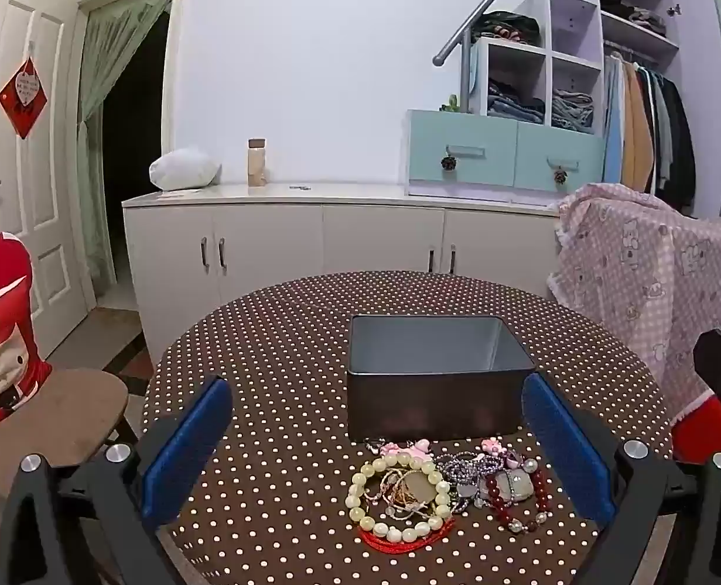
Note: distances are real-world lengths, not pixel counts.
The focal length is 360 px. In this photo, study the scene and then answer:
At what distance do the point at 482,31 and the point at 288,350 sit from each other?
4.099 feet

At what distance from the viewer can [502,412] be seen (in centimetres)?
25.4

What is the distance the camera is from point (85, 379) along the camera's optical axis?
666mm

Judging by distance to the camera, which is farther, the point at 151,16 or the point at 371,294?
the point at 151,16

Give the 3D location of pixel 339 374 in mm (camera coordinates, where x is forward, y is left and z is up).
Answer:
(348, 21, -80)

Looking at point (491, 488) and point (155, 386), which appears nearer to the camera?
point (491, 488)

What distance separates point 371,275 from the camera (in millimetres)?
604

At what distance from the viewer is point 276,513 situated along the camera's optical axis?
19.7cm

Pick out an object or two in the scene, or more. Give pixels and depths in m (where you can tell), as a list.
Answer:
- round table [271, 334]: 0.418 m
- dark red bead bracelet [523, 498]
- pale yellow-green bead bracelet [400, 495]

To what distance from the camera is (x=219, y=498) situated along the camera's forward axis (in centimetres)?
20.2

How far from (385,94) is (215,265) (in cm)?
95.1

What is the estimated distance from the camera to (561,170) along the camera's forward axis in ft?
3.493

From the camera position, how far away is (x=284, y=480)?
0.735ft

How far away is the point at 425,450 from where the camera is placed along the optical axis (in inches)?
9.75

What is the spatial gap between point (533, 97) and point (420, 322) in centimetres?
117.8

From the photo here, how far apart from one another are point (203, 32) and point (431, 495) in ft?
6.090

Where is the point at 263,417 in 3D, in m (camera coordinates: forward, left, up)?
(0.286, 0.082, -0.105)

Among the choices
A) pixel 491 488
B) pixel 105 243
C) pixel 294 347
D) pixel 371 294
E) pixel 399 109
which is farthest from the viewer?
pixel 105 243
